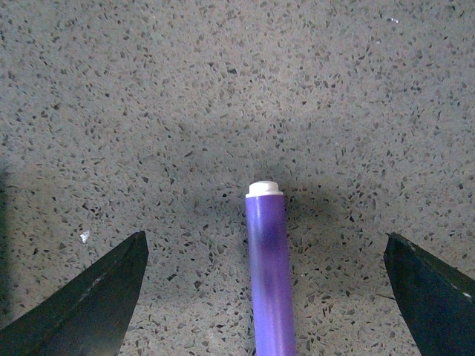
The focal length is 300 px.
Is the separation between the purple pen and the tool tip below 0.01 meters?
No.
